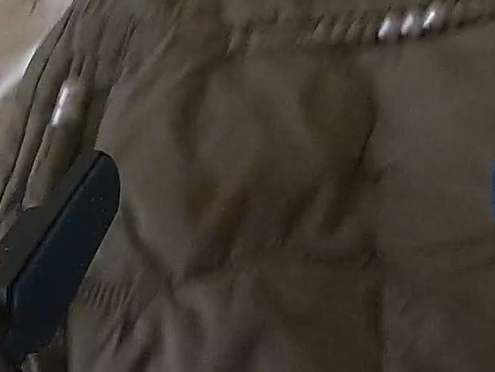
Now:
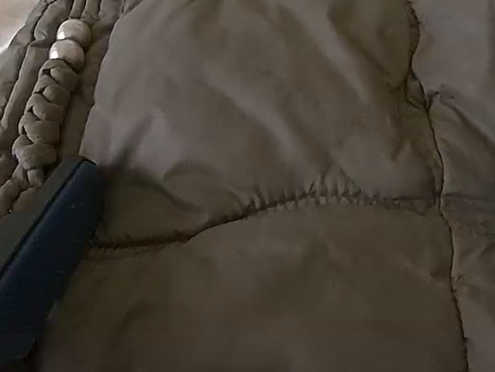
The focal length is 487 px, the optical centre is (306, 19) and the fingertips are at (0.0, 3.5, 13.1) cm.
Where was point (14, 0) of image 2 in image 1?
[8, 32]
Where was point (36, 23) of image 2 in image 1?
[38, 79]
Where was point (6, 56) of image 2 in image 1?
[11, 107]
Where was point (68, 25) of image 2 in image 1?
[71, 89]
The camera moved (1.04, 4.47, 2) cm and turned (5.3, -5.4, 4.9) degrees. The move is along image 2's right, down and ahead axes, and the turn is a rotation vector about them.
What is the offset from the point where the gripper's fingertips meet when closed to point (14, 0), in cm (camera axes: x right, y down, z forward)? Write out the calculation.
Same point in image 1: (8, 32)
Lens distortion: too large to triangulate
Depth: about 19.5 cm
Right of the camera: about -13.4 cm
Down from the camera: about -0.9 cm
Offset = (right, down, depth) - fingertips = (-13.4, -0.9, 19.5) - (0.0, 3.5, 13.1) = (-13.4, -4.4, 6.4) cm
Would the fingertips close on that exact spot? no
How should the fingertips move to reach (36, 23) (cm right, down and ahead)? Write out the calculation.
Same point in image 1: (38, 79)
Lens distortion: too large to triangulate
Depth: about 14.9 cm
Right of the camera: about -9.3 cm
Down from the camera: about 0.1 cm
Offset = (right, down, depth) - fingertips = (-9.3, 0.1, 14.9) - (0.0, 3.5, 13.1) = (-9.3, -3.4, 1.8) cm
Would the fingertips close on that exact spot? no
